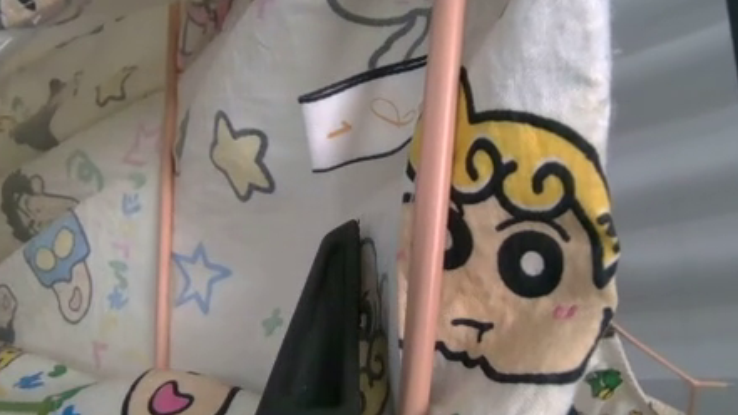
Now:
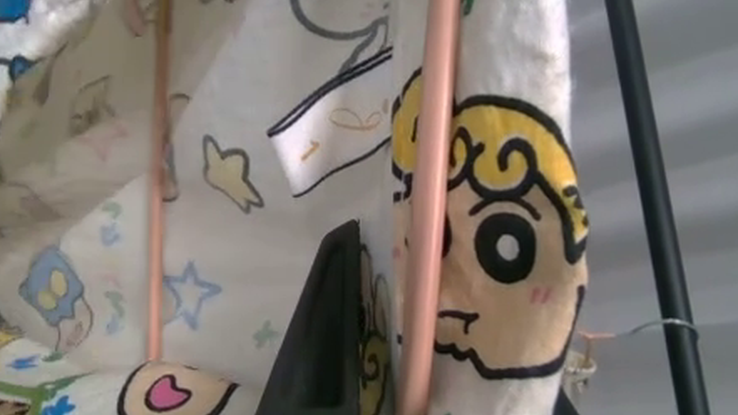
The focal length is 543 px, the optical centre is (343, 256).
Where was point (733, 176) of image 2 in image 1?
out of view
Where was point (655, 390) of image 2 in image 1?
out of view
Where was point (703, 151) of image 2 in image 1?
out of view
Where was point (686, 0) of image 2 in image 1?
out of view
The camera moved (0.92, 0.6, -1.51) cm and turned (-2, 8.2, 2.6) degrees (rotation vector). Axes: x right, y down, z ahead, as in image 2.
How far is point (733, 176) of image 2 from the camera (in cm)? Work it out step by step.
Same point in image 1: out of view, so can't triangulate
Depth by eye ≈ 98.1 cm
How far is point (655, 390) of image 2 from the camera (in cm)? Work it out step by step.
Same point in image 1: out of view, so can't triangulate
Depth by eye ≈ 100.9 cm
